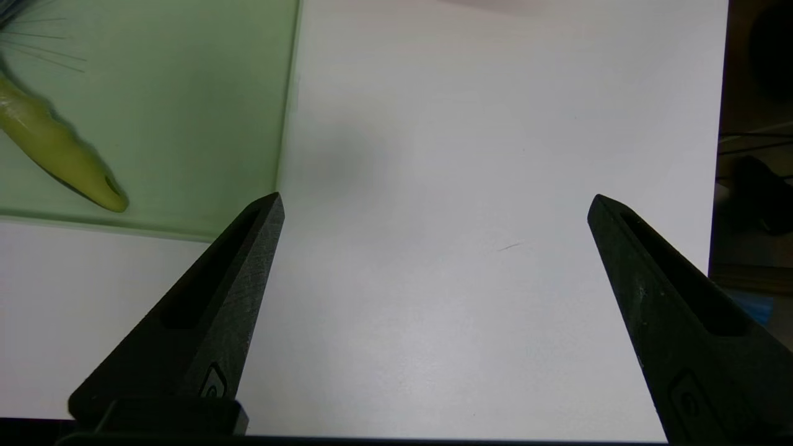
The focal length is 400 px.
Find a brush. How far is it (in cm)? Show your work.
Position in the image: (42, 137)
Endpoints: (38, 164), (70, 132)
Apparent span = sqrt((70 - 38)**2 + (164 - 132)**2) = 45 px
Actual span ~ 2.9 cm
Distance = focal length * actual span / apparent span = 400 * 2.9 / 45 = 25.8 cm
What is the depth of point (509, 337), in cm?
34.2
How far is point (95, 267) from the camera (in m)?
0.296
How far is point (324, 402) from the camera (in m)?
0.317
